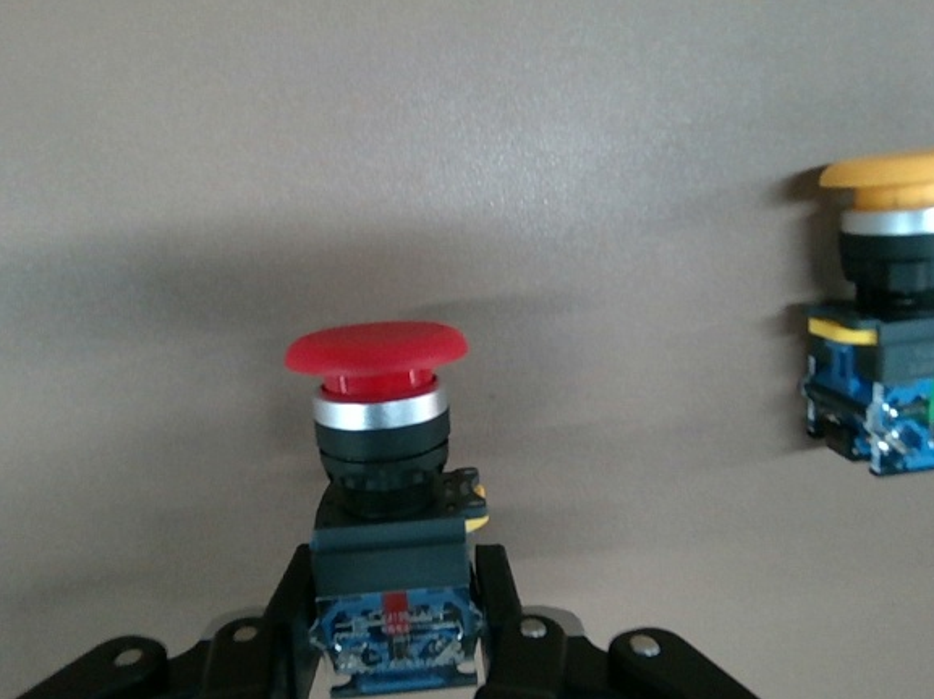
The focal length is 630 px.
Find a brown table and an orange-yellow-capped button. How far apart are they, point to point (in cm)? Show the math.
Brown table: pixel (405, 151), depth ~ 15.9 cm
Orange-yellow-capped button: pixel (889, 322), depth ~ 14.5 cm
Offset across the image ~ 12.3 cm
Depth offset = 15.9 - 14.5 = 1.4 cm
Straight-line distance = sqrt(offset across the image**2 + depth offset**2) = sqrt(12.3**2 + 1.4**2) = 12.4 cm
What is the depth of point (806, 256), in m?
0.169
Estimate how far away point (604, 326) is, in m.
0.170
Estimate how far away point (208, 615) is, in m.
0.183
